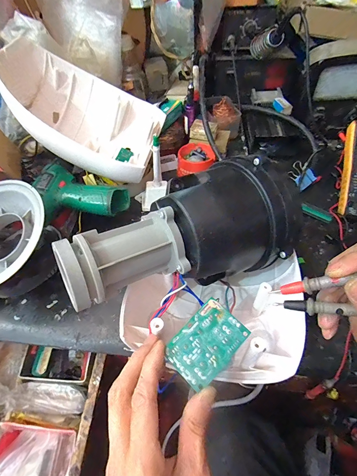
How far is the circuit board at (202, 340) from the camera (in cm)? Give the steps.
Edges: (234, 316), (179, 374)
Real size: about 7.3 cm
Size in the image = sqrt((234 - 179)^2 + (374 - 316)^2) = 80 px
Focal length: about 270 px
Distance from the camera = focal length * real size / size in the image = 270 * 7.3 / 80 = 24.6 cm
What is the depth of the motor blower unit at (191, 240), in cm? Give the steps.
Edges: (61, 275), (299, 195)
Real size: about 26.9 cm
Size in the image = sqrt((299 - 61)^2 + (275 - 195)^2) = 251 px
Distance from the camera = focal length * real size / size in the image = 270 * 26.9 / 251 = 28.9 cm
